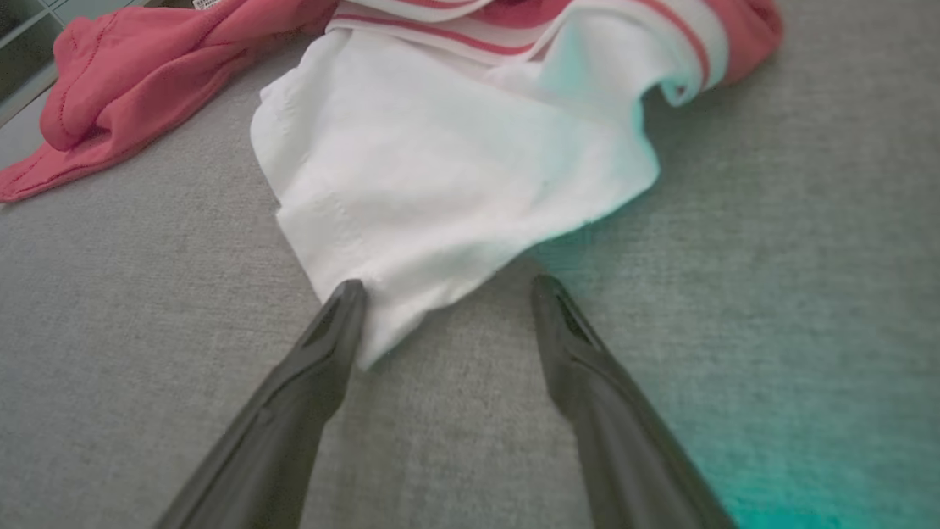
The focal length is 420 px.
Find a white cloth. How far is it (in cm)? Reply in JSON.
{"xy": [439, 157], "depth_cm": 11.6}
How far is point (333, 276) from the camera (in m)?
0.11
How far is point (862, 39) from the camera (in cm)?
9.7
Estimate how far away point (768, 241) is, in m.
0.08
